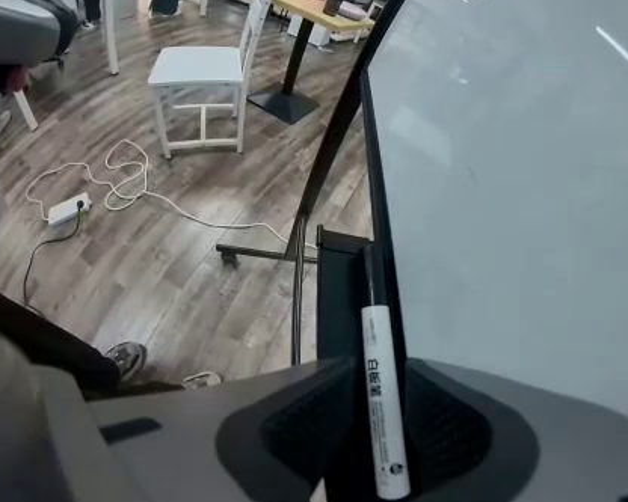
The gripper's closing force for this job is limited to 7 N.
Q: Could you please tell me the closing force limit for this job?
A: The closing force limit for this job is 7 N.
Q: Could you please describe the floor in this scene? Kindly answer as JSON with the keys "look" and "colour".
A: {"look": "wood-look planks", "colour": "greyish brown"}
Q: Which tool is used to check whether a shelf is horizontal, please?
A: A spirit level
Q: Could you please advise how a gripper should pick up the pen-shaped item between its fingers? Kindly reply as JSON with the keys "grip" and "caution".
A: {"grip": "close the fingers gently around the middle of the barrel", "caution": "avoid squeezing too hard or scraping the board beside it"}
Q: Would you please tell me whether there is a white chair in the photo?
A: Yes, there is a white chair in the photo.
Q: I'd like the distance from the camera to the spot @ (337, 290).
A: about 13.4cm
